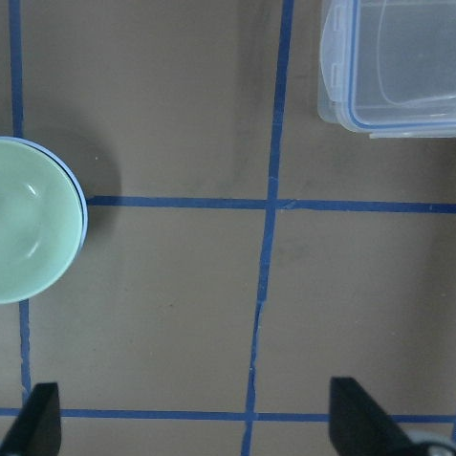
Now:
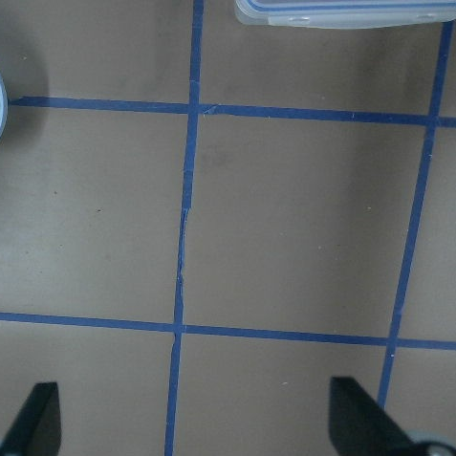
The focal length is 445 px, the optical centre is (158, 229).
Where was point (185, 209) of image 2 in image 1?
[261, 302]
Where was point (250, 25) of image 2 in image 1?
[331, 122]
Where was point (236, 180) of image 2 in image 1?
[313, 272]
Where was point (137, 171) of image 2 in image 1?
[212, 267]
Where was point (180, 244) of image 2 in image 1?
[254, 336]
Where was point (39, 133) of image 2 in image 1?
[110, 231]
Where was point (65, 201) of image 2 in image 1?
[136, 298]
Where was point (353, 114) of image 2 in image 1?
[430, 207]
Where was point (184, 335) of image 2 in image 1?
[255, 422]
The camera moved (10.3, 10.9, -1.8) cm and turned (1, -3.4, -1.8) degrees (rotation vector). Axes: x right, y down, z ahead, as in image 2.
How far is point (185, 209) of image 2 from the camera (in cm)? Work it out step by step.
In image 1: (261, 302)
Lens distortion: small
With the camera's turn undone = (261, 302) rotated by (-1, 3.4, 1.8) degrees = (287, 315)
Disparity in y = 315 − 209 = 106 px
Pixels from centre = 315 − 229 = 86 px
Depth = (focal length × move down − pixels from centre × move ahead) / disparity = (445 × 10.9 − 86 × (-1.8)) / 106 = (4850.5 − (-154.8)) / 106 = 5005.3 / 106 = 47.2 cm
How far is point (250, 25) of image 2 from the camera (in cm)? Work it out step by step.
In image 1: (331, 122)
Lens distortion: small
With the camera's turn undone = (331, 122) rotated by (-1, 3.4, 1.8) degrees = (365, 134)
Disparity in x = 365 − 250 = 115 px
Pixels from centre = 365 − 158 = 207 px
Depth = (focal length × move right − pixels from centre × move ahead) / disparity = (445 × 10.3 − 207 × (-1.8)) / 115 = (4583.5 − (-372.6)) / 115 = 4956.1 / 115 = 43.1 cm
